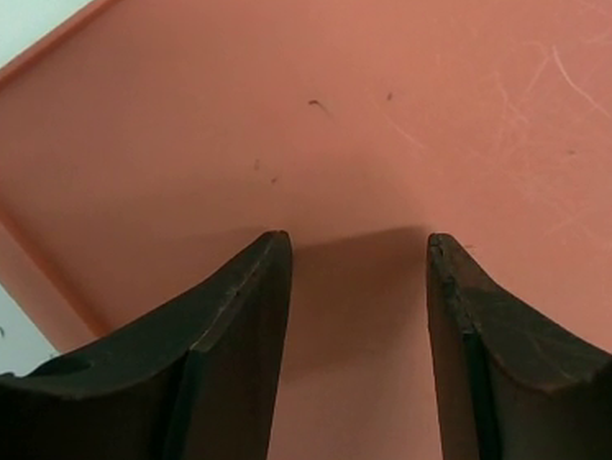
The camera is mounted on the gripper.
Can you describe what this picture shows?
Two dark gripper fingers point toward a scuffed reddish-orange surface with raised edges at the left, with a pale background beyond it.
In gripper-forward terms, how far away is the point near (x=392, y=51) from the tips, in inches?
1.3
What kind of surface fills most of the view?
It is a smooth, reddish-orange surface with raised edges, scratches and a few dark specks.
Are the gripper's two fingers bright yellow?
No, the gripper's two fingers are dark, close to black.
